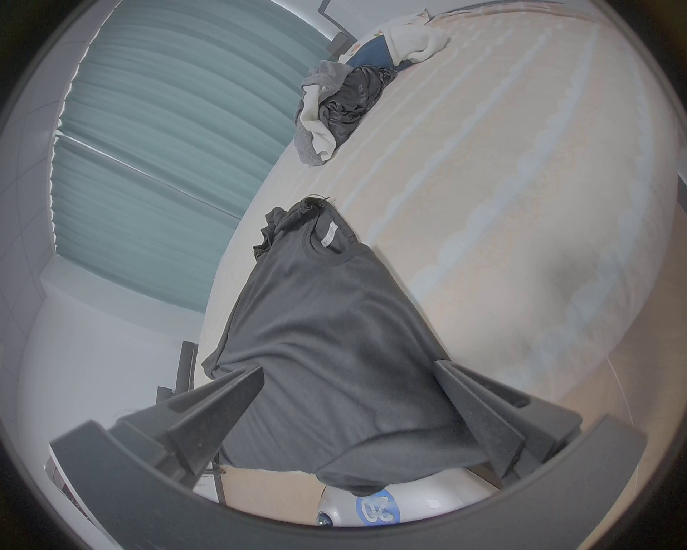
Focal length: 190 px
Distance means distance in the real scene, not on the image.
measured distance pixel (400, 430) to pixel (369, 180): 23.4 cm
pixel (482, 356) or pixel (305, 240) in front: pixel (482, 356)
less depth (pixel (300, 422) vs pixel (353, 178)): pixel (300, 422)
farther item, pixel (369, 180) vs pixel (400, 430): pixel (369, 180)
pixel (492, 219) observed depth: 9.3 cm
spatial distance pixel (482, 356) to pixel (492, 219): 8.1 cm
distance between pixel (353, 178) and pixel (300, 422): 29.0 cm
